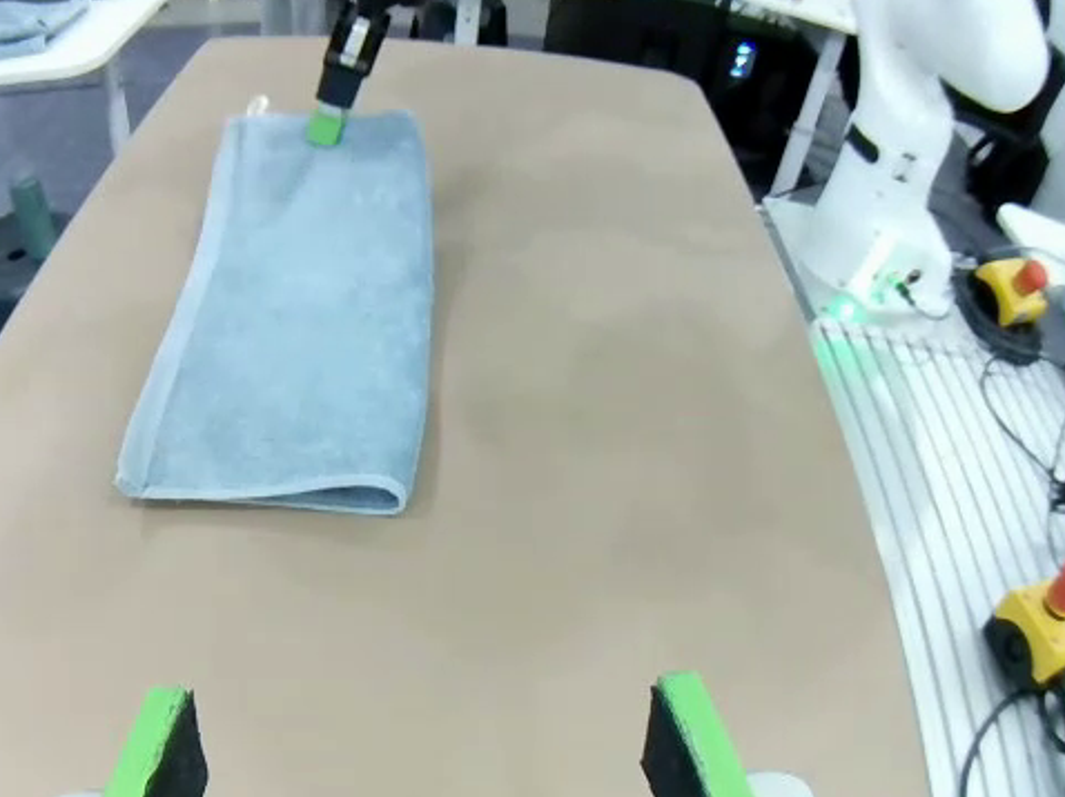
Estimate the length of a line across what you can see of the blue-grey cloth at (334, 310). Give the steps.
Real span: about 17.4 cm
Opposite edges: (178, 299), (430, 317)
Apparent span = sqrt((430 - 178)^2 + (317 - 299)^2) = 253 px
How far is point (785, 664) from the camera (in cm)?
40.0
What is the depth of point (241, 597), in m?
0.408
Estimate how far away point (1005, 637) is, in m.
0.547
